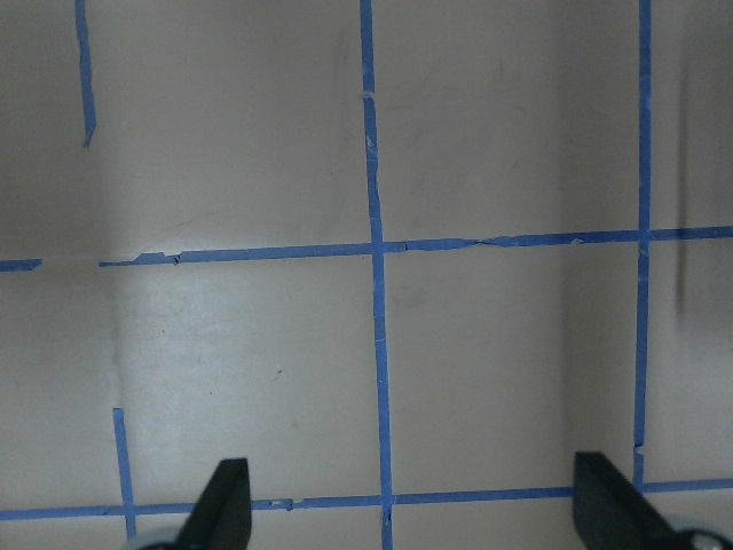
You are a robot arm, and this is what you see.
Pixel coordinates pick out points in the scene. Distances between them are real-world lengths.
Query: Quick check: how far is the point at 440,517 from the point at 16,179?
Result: About 0.497 meters apart.
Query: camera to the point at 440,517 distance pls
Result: Roughly 0.509 meters from the viewpoint.
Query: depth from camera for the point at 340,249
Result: It's about 0.478 meters away.
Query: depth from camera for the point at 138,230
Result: Around 0.477 meters.
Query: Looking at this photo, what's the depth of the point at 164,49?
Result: 0.457 meters or so.
